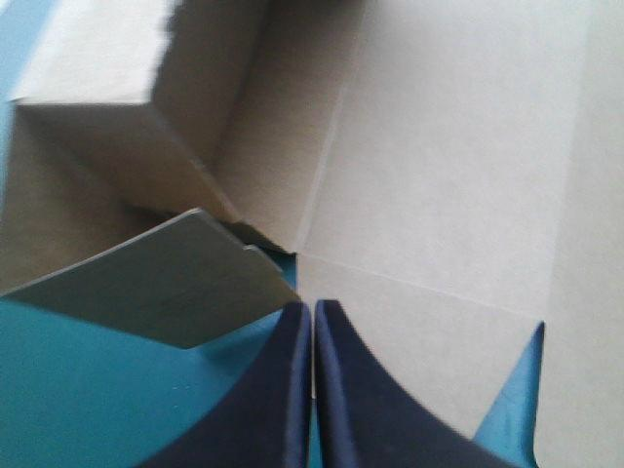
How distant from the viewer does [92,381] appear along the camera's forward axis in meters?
0.36

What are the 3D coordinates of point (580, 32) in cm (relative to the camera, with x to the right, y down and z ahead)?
(22.0, -14.4, 39.5)

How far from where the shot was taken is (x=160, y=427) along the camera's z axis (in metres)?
0.34

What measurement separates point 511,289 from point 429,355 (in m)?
0.07

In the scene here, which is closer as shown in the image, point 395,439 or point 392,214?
point 395,439

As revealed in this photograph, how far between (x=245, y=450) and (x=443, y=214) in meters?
0.32

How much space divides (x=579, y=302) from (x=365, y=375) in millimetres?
293

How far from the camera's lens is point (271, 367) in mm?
86

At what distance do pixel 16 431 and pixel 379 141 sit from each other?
1.142 ft

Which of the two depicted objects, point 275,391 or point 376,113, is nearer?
point 275,391

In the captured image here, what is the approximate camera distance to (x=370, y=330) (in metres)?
0.33

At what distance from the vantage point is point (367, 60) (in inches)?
16.66

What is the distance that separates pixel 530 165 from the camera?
0.36 meters

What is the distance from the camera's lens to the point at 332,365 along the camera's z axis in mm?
87

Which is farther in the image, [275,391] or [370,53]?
[370,53]

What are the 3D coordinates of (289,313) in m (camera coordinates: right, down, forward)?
(-0.004, 0.023, 0.109)

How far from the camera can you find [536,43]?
0.40 m

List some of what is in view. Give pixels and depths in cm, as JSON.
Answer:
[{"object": "box floor", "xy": [448, 146], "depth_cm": 37.8}]
